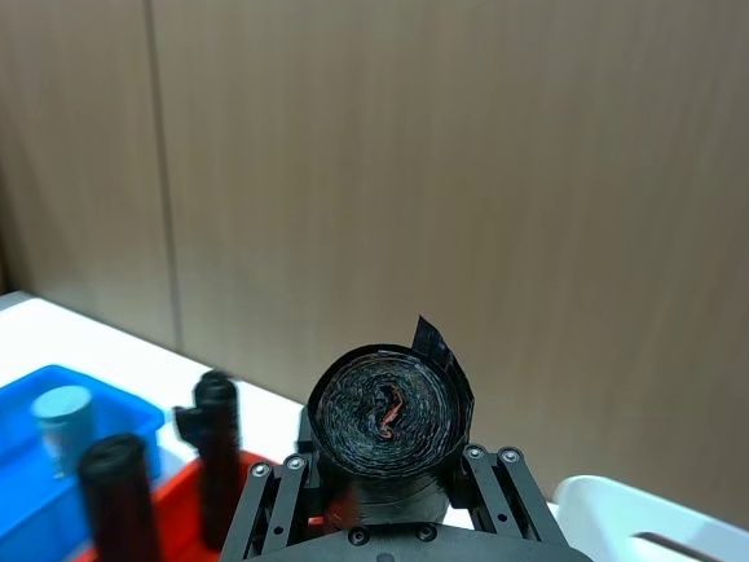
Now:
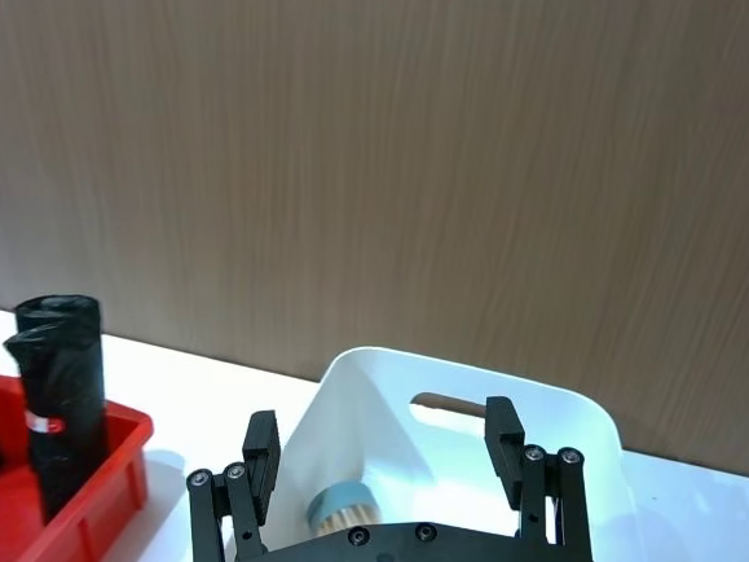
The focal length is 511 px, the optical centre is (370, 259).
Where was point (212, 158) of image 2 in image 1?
[438, 272]
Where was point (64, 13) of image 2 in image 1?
[326, 145]
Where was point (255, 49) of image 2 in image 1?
[494, 185]
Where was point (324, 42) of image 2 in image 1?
[563, 183]
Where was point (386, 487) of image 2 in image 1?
out of view
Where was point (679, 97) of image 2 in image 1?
out of view
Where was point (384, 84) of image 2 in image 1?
[621, 225]
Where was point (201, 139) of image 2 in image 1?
[430, 255]
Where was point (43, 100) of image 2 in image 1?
[294, 210]
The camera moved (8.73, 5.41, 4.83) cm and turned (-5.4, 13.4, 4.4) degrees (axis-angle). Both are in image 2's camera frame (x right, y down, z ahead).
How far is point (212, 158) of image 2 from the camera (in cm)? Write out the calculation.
In image 1: (438, 272)
Lens distortion: small
With the camera's turn undone = (438, 272) rotated by (5.4, -13.4, -4.4) degrees = (317, 223)
Parallax in x = 317 - 212 = 105 px
Pixels from centre = 317 - 370 = -53 px
Depth = (focal length * move right - pixels from centre * move ahead) / parallax = (511 * 8.73 - (-53) * 4.83) / 105 = (4461.03 - (-255.99)) / 105 = 4717.02 / 105 = 44.9 cm
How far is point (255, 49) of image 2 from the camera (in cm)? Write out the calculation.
In image 1: (494, 185)
Lens distortion: small
With the camera's turn undone = (494, 185) rotated by (5.4, -13.4, -4.4) degrees = (366, 133)
Parallax in x = 366 - 255 = 111 px
Pixels from centre = 366 - 370 = -4 px
Depth = (focal length * move right - pixels from centre * move ahead) / parallax = (511 * 8.73 - (-4) * 4.83) / 111 = (4461.03 - (-19.32)) / 111 = 4480.35 / 111 = 40.4 cm
